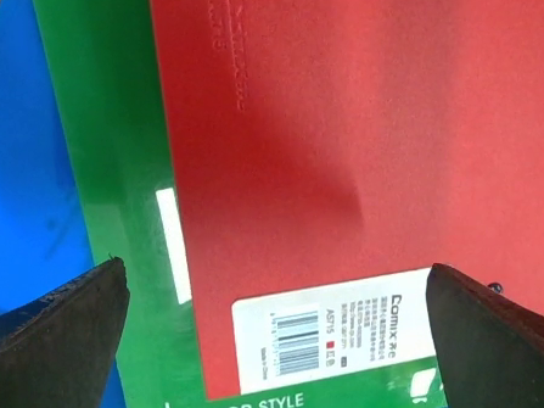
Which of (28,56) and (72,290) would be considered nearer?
(72,290)

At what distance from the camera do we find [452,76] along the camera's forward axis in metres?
0.15

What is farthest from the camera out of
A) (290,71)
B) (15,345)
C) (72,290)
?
(290,71)

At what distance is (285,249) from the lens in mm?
167

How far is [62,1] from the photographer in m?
0.14

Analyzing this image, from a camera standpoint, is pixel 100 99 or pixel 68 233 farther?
pixel 68 233

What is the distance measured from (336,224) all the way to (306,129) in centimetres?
3.4

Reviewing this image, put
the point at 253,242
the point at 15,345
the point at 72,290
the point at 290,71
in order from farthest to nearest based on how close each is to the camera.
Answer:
the point at 253,242 → the point at 290,71 → the point at 72,290 → the point at 15,345

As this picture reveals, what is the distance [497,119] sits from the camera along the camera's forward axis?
0.536 feet

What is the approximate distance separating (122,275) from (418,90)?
0.10 m

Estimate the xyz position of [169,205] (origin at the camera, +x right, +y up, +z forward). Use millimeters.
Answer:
(-34, 0, 177)

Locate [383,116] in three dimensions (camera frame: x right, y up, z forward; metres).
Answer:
(0.033, 0.026, 0.155)

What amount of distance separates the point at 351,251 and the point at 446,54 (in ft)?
0.22

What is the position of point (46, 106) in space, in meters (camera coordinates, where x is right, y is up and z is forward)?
(-0.068, 0.029, 0.160)

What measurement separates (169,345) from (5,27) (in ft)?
0.39

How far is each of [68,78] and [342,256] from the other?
0.328 ft

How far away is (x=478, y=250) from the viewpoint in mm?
184

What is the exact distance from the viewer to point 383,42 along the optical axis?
146 millimetres

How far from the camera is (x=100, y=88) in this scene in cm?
15.7

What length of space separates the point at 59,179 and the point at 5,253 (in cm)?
3.4

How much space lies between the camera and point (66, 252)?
184 millimetres

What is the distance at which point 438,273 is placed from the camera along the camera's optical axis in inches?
5.43

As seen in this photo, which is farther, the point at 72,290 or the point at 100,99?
the point at 100,99
